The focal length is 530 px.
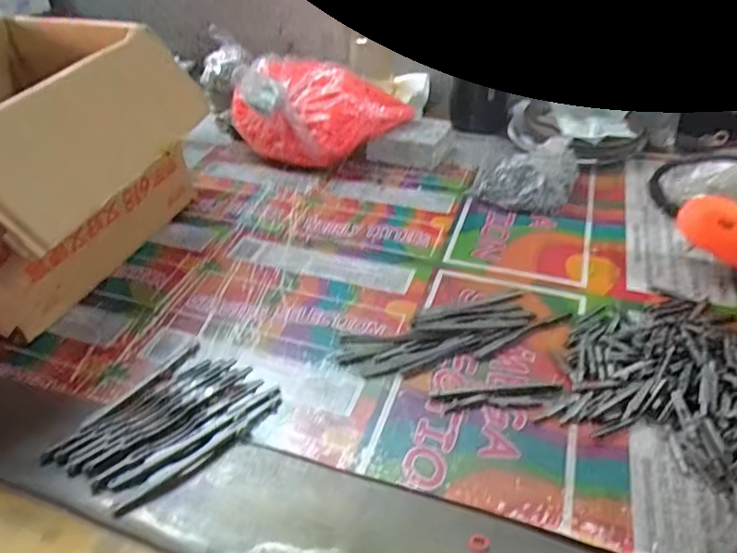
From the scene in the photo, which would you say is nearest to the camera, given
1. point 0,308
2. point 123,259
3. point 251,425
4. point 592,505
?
point 592,505

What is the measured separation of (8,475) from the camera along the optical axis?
0.939 ft

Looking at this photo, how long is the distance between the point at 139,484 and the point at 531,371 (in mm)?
234

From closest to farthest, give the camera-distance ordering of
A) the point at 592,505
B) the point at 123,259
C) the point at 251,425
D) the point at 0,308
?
the point at 592,505 → the point at 251,425 → the point at 0,308 → the point at 123,259

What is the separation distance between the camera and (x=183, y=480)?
27.8 centimetres

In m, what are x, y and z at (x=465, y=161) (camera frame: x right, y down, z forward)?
(0.100, -0.118, 0.540)

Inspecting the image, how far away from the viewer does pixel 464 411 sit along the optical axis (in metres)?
0.308

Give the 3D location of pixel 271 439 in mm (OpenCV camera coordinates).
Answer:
(-55, 93, 300)

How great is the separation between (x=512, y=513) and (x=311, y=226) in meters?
0.286

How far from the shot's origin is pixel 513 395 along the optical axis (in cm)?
31.4

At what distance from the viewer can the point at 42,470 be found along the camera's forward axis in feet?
0.936

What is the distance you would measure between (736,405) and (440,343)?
167 millimetres

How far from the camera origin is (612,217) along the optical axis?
1.482 feet

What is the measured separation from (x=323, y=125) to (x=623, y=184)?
0.946 feet

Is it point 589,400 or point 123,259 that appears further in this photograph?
point 123,259

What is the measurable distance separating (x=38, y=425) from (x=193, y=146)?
0.371m

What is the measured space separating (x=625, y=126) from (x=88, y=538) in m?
0.544

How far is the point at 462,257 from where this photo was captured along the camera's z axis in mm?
420

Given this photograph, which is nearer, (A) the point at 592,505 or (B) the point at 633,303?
(A) the point at 592,505

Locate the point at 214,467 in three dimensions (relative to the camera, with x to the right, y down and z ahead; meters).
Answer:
(-0.084, 0.104, 0.287)

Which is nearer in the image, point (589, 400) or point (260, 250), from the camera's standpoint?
point (589, 400)

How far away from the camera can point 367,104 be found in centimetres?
51.5

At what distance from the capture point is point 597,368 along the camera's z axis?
1.049ft
